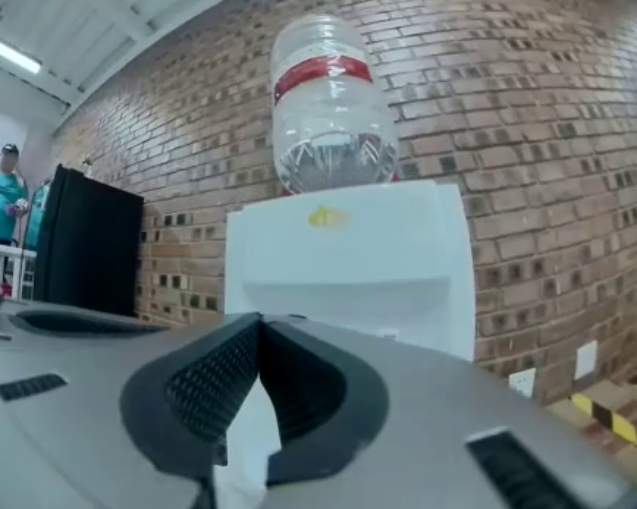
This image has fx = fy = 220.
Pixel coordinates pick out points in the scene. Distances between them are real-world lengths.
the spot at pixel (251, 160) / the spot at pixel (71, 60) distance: 297.9 centimeters.
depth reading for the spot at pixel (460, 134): 55.7 centimeters.
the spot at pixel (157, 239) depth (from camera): 74.7 centimeters.
